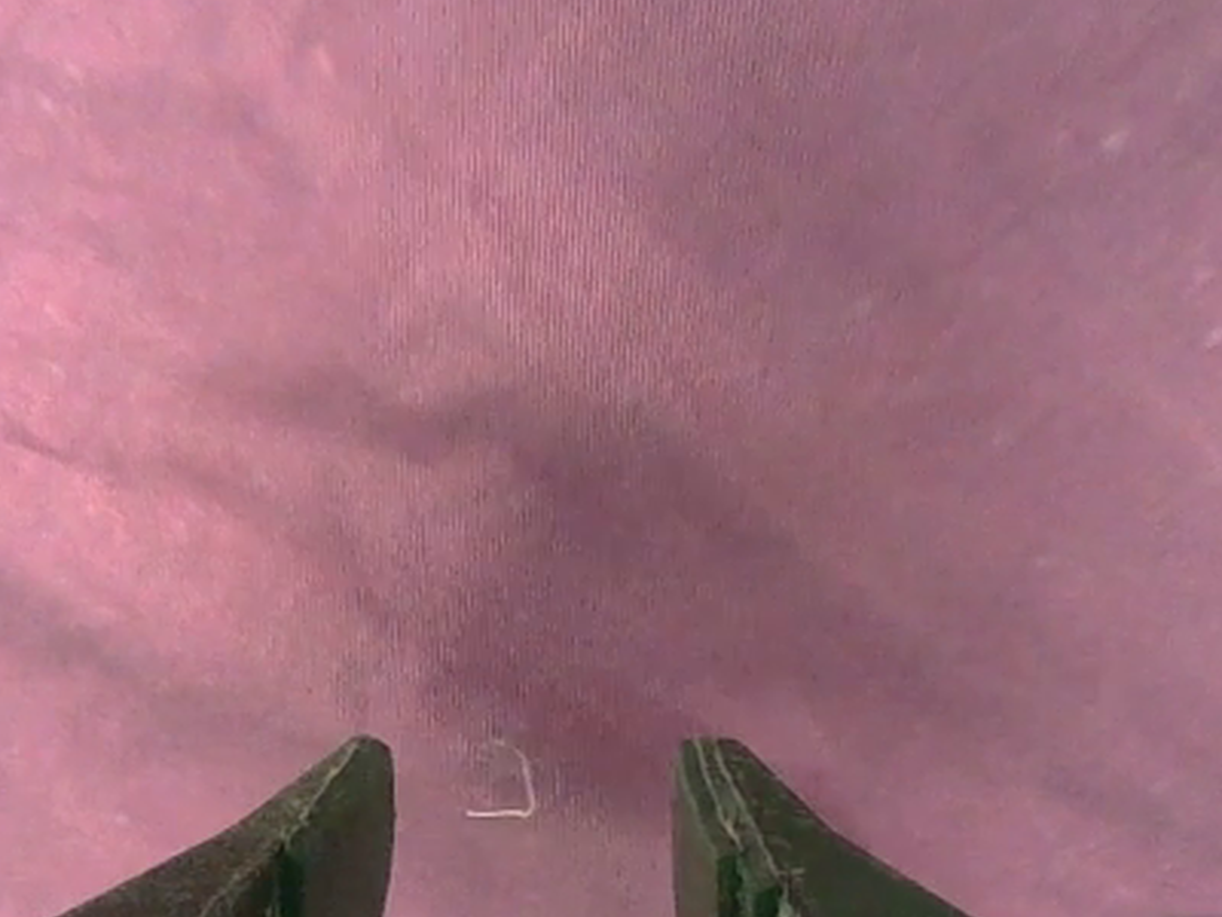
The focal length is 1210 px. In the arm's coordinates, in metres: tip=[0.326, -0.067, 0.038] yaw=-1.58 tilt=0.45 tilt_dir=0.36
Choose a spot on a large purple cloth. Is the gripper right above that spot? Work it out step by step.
Large purple cloth: at (954, 343)
Going straight down, the gripper lands at: (563, 665)
Gap right in the image ≈ 0.048 m
Gap up in the image ≈ 0.048 m
Image right, in the arm's axes = (cos(yaw), sin(yaw)) = (cos(-1.58), sin(-1.58)) = (-0.009, -1.000)
Image up, in the arm's axes = (-sin(yaw), cos(yaw)) = (1.000, -0.009)
Move = gap right × image right + gap up × image up = 0.048 × (-0.009, -1.000) + 0.048 × (1.000, -0.009) = (0.048, -0.048) m
New position = tip + move = (0.326, -0.067) + (0.048, -0.048) = (0.374, -0.115) m
Length of the move = √(0.048² + (-0.048)²) = 0.068 m
Lined up (within 0.02 m)? 0.068 ≥ 0.02, so no
